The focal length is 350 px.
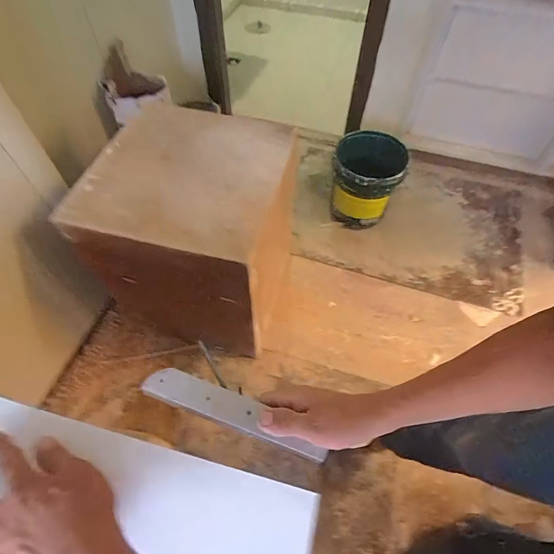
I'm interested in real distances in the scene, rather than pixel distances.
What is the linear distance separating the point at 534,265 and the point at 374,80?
1.082m

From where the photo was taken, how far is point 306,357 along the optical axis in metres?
1.278

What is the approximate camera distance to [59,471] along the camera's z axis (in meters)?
0.322

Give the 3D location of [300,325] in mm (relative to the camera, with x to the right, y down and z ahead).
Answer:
(92, 189, 1345)

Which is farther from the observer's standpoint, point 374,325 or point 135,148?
point 374,325

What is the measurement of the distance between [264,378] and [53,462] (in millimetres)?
921

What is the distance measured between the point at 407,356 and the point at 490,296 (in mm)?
453

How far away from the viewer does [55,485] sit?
30.4 cm

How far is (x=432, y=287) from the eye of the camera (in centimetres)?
143.1

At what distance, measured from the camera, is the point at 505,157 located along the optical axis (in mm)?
1787

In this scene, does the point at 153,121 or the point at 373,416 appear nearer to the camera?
the point at 373,416

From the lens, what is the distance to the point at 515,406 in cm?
37.6

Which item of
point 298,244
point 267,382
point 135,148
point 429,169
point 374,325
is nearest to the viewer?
point 135,148

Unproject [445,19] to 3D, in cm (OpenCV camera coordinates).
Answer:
(66.8, -101.5, 137.1)

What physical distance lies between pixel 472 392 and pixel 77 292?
1297mm

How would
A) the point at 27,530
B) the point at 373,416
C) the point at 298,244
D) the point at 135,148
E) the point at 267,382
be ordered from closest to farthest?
the point at 27,530, the point at 373,416, the point at 135,148, the point at 267,382, the point at 298,244

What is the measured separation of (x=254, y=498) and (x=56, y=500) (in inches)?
7.06

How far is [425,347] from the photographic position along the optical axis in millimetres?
1305

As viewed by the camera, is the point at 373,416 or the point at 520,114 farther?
the point at 520,114

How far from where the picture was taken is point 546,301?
138.4 centimetres

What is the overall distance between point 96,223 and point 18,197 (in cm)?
34.5

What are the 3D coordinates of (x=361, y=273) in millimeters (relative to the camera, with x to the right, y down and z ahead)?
(356, -17, 1470)

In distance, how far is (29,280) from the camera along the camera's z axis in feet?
3.853
